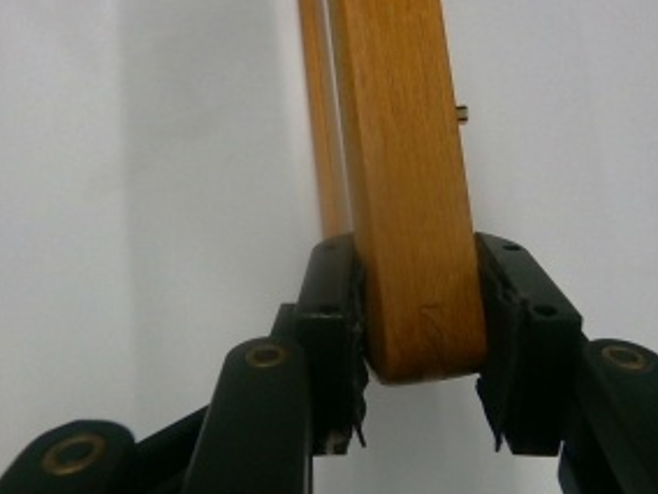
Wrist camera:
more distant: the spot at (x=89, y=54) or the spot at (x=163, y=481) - The spot at (x=89, y=54).
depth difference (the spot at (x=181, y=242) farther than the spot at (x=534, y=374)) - 12.8 centimeters.
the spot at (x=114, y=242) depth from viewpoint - 19.0 centimeters.
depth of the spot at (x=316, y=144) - 20.7 centimeters.
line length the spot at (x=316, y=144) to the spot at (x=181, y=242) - 6.5 centimeters.
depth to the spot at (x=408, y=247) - 7.8 centimeters.
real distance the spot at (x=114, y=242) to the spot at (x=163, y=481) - 14.3 centimeters.
